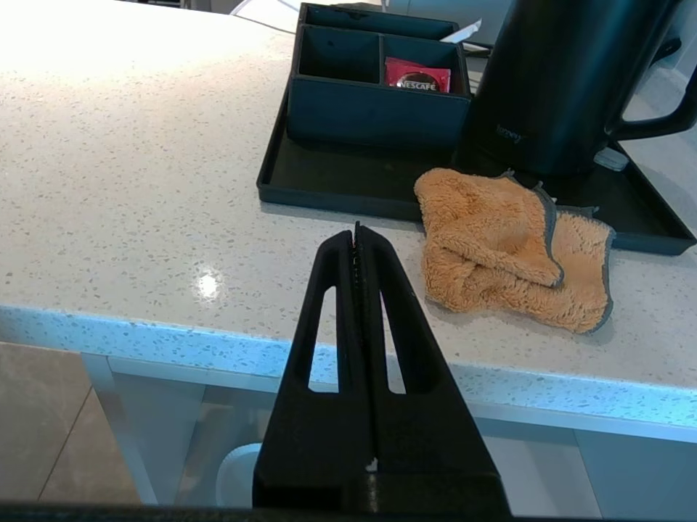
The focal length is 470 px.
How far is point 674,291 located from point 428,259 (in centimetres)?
19.3

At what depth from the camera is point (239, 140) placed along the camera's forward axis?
411 millimetres

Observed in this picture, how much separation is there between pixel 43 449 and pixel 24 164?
929 millimetres

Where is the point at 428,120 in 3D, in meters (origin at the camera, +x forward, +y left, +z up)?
(0.415, -0.069, 0.125)

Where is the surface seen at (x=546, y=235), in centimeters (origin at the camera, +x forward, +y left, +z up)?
(30.8, -12.7, 1.6)

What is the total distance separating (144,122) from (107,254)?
184 millimetres

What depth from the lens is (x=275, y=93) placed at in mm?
493

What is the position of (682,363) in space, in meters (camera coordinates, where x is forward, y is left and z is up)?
(0.293, -0.203, -0.063)

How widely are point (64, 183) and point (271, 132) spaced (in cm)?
18.4

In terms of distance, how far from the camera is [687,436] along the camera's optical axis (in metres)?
0.31

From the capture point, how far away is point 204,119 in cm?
43.2

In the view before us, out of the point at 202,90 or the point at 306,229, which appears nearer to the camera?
the point at 306,229

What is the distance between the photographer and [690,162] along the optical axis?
50.2 centimetres

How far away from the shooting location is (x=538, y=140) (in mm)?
418

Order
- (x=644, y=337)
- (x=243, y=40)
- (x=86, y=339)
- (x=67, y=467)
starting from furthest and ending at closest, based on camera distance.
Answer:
(x=67, y=467)
(x=243, y=40)
(x=644, y=337)
(x=86, y=339)

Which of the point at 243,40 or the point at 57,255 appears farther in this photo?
the point at 243,40

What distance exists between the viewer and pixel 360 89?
0.39 meters

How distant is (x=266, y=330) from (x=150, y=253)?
100 mm

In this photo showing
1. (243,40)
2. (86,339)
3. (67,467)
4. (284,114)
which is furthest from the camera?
(67,467)

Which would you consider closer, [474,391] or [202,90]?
[474,391]

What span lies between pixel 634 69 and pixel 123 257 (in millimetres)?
420

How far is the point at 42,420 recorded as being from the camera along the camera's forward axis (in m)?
1.03

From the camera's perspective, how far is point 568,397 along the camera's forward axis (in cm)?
28.1
